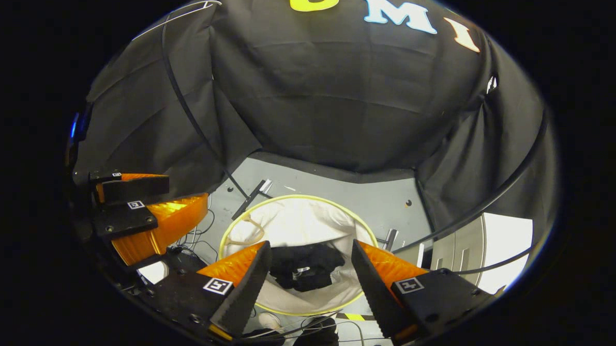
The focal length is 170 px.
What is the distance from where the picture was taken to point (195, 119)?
27.78 inches

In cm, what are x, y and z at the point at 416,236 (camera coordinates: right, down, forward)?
(64.9, 42.9, 76.7)

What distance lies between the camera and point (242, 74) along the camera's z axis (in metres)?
0.681

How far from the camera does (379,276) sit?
0.080 meters

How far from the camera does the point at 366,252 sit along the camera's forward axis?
0.120 m

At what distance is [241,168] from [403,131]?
3.552 ft

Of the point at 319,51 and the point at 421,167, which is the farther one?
the point at 421,167

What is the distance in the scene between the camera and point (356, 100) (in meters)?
0.690

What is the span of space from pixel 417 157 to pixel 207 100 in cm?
133.5

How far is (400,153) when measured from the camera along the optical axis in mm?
878

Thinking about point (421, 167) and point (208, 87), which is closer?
point (208, 87)

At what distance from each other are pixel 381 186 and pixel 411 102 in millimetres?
644

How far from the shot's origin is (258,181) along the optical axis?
3.520ft

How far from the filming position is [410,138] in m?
0.758

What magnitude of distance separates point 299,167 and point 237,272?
40.15 inches

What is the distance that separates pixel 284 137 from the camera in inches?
37.52

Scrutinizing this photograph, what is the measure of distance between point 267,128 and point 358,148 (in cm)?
54.6

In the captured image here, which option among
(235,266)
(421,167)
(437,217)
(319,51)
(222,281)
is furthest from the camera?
(421,167)

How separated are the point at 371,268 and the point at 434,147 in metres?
1.077

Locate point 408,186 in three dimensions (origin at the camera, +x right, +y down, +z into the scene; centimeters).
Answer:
(70.7, 10.3, 101.1)

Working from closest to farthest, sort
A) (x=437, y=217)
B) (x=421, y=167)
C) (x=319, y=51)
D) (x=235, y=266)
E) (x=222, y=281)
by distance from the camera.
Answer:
(x=222, y=281) → (x=235, y=266) → (x=319, y=51) → (x=437, y=217) → (x=421, y=167)

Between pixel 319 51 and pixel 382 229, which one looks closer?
pixel 319 51

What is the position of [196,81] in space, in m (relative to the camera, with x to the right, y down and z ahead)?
(-0.601, -0.559, 0.596)
